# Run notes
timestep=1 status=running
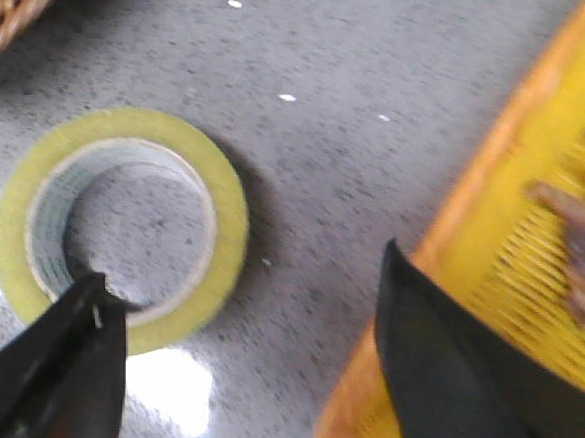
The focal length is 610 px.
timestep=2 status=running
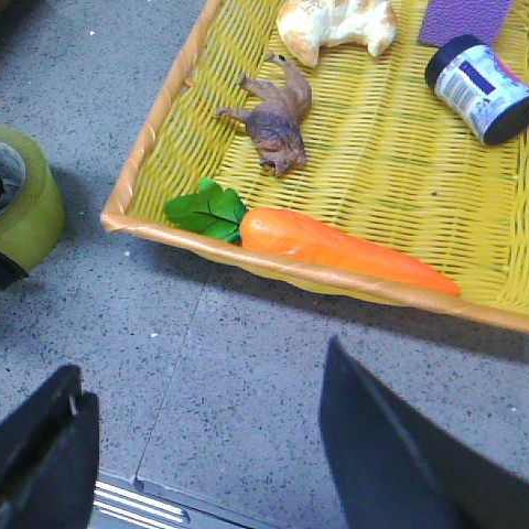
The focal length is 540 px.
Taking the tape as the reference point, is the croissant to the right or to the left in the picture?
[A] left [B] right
B
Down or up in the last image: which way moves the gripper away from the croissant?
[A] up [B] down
B
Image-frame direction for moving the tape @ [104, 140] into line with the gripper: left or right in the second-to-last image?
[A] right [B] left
A
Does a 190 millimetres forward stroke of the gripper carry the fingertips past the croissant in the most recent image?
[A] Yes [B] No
B
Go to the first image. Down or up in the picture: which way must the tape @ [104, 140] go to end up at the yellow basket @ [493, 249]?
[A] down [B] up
A
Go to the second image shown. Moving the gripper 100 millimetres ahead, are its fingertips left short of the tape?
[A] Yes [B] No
A
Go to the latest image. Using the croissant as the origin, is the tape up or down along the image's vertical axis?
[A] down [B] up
A
